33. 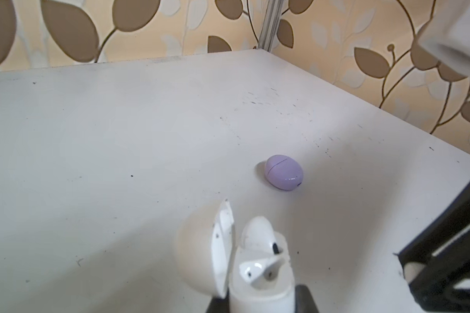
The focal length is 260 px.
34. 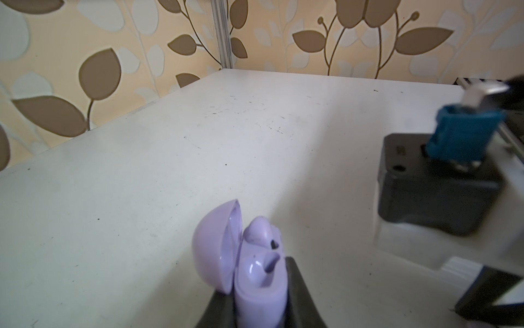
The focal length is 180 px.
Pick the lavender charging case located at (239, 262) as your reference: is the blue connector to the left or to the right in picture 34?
right
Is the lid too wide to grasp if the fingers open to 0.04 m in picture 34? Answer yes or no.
no
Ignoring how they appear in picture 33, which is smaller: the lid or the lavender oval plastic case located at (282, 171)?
the lid
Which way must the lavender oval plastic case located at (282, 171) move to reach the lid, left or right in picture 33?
left
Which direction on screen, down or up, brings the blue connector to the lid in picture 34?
down
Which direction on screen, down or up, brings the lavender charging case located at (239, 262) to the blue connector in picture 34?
up
